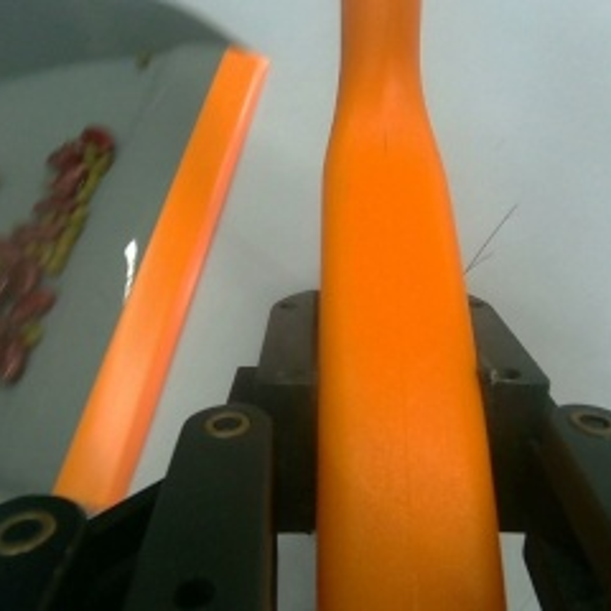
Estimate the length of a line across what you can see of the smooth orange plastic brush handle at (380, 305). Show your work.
True size ≈ 2.2 cm
Opposite edges: (322, 305), (467, 305)
Apparent size = 467 − 322 = 145 px
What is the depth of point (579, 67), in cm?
21.2
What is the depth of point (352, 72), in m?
0.11
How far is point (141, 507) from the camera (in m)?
0.07
